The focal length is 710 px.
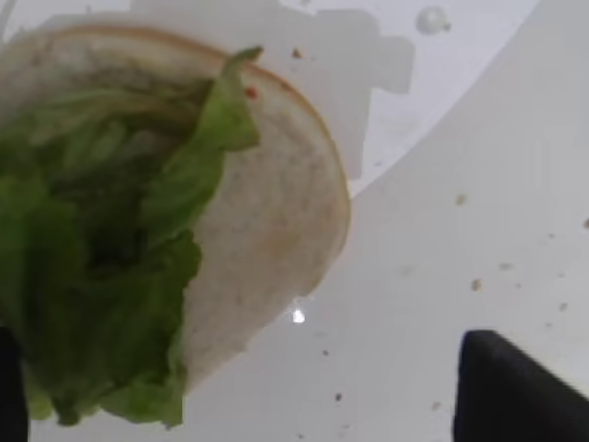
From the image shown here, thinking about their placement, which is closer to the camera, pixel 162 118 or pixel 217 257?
pixel 162 118

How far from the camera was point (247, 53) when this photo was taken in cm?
15.0

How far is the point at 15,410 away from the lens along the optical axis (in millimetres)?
113

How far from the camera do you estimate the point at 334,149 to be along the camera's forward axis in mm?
154

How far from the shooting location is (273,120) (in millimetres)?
145

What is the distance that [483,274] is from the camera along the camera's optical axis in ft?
0.605

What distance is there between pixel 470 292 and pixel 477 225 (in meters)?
0.019

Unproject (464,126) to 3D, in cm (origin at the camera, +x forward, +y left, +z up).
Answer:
(16.5, -3.8, 2.2)

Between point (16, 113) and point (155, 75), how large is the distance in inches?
1.18

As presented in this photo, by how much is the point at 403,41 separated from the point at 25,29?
0.080 meters

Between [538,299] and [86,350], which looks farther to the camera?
[538,299]

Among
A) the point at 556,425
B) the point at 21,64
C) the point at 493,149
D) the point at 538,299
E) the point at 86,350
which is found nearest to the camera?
the point at 556,425

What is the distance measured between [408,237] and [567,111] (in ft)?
0.150

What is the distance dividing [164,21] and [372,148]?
5.5 centimetres

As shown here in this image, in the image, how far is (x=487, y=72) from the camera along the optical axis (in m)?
0.160

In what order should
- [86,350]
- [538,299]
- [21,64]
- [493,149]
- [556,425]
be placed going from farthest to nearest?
1. [538,299]
2. [493,149]
3. [21,64]
4. [86,350]
5. [556,425]

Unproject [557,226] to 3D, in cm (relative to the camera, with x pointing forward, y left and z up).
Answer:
(18.0, -6.4, -0.1)

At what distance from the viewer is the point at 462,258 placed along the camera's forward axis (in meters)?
0.182

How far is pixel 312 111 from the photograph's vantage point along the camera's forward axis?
150 mm

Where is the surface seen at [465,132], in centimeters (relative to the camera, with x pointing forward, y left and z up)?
(16.6, -3.9, 2.0)

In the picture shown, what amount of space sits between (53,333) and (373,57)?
8.8 cm

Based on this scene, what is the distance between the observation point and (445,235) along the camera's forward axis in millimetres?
178

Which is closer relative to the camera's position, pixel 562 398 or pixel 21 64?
pixel 562 398
